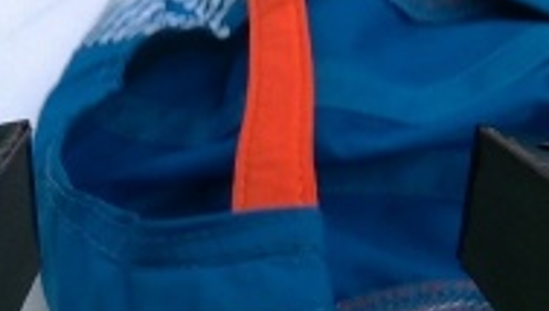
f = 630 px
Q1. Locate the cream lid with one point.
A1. I can't find the cream lid in this picture.

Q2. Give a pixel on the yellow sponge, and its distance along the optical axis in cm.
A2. This photo doesn't show any yellow sponge.

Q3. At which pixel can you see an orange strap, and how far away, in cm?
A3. (277, 77), 13.1cm

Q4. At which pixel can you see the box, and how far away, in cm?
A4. This photo doesn't show any box.

